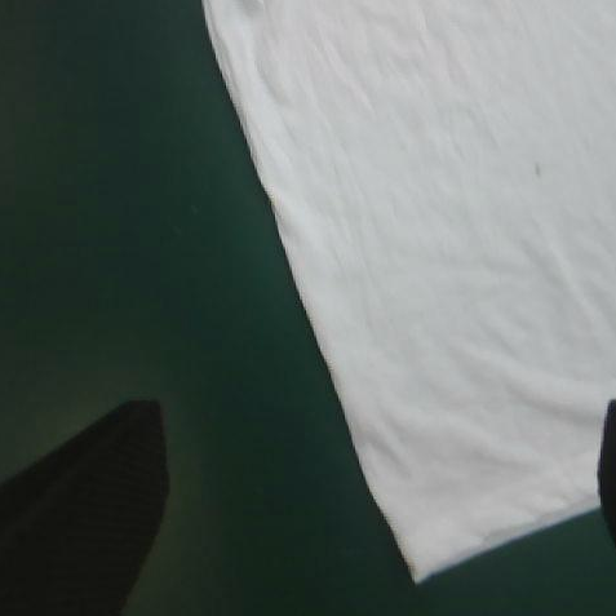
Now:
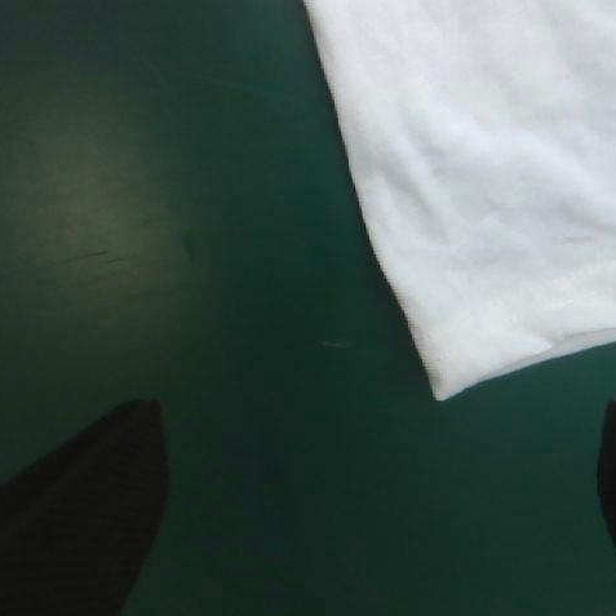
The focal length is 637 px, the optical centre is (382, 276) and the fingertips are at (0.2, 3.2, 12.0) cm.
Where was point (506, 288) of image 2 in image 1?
[451, 505]
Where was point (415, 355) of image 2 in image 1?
[398, 553]
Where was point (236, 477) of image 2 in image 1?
out of view
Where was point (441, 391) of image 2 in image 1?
[416, 577]
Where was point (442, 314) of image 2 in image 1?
[413, 524]
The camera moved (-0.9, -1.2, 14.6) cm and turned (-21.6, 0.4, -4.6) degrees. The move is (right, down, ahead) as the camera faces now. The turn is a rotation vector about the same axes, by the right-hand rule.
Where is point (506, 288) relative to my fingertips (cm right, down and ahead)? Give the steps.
In image 1: (451, 505)
Lens distortion: small
With the camera's turn undone = (451, 505) rotated by (21.6, -0.4, 4.6) degrees = (434, 260)
Parallax in x = 434 - 506 = -72 px
Pixels from centre = 434 - 382 = 52 px
Depth = (focal length * move right - pixels from centre * move ahead) / parallax = (637 * (-0.9) - 52 * 14.6) / (-72) = (-573.3 - 759.2) / (-72) = -1332.5 / (-72) = 18.5 cm
Right of the camera = (x - centre x) * depth / focal length = (506 - 382) * 18.5 / 637 = 3.6 cm
Down from the camera = (y - centre y) * depth / focal length = (288 - 276) * 18.5 / 637 = 0.3 cm
Offset = (right, down, depth) - fingertips = (3.6, 0.3, 18.5) - (0.2, 3.2, 12.0) = (3.4, -2.9, 6.5) cm
If I closed now, would that point be between the fingertips? no
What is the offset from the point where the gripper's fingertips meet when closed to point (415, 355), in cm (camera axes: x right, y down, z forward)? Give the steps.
In image 1: (398, 553)
Lens distortion: small
With the camera's turn undone = (398, 553) rotated by (21.6, -0.4, 4.6) degrees = (381, 298)
Parallax in y = 298 - 355 = -57 px
Pixels from centre = 298 - 276 = 22 px
Depth = (focal length * move down - pixels from centre * move ahead) / parallax = (637 * (-1.2) - 22 * 14.6) / (-57) = (-764.4 - 321.2) / (-57) = -1085.6 / (-57) = 19.0 cm
Right of the camera = (x - centre x) * depth / focal length = (415 - 382) * 19.0 / 637 = 1.0 cm
Down from the camera = (y - centre y) * depth / focal length = (355 - 276) * 19.0 / 637 = 2.4 cm
Offset = (right, down, depth) - fingertips = (1.0, 2.4, 19.0) - (0.2, 3.2, 12.0) = (0.8, -0.8, 7.0) cm
If I closed now, would that point be between the fingertips? no
